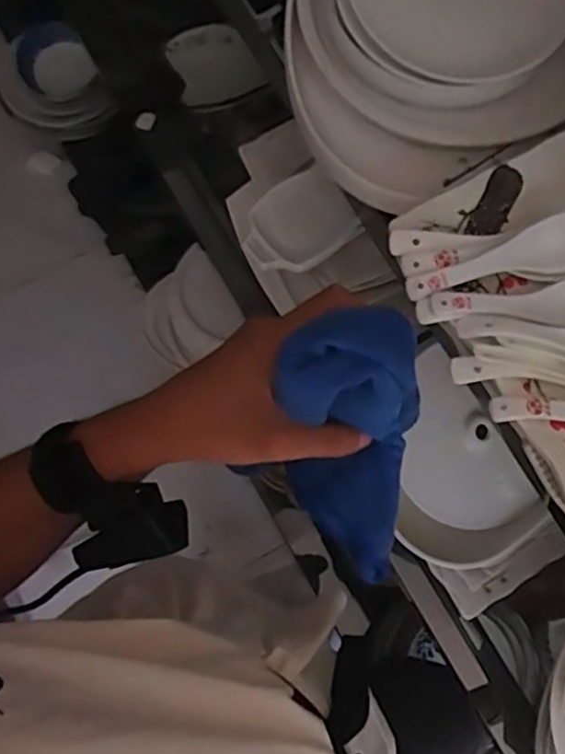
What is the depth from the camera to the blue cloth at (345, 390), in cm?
35.5
